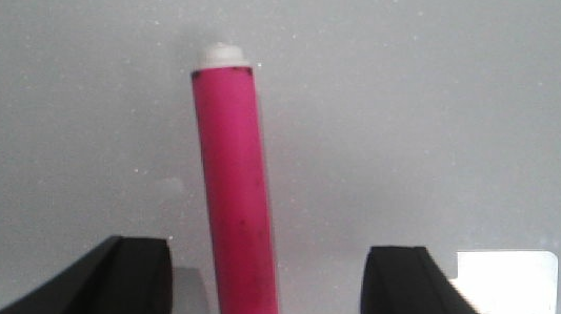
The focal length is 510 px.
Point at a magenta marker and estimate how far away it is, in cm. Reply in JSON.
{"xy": [224, 93], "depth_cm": 12.2}
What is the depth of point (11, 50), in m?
0.14
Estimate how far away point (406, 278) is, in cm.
9.8
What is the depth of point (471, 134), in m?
0.14
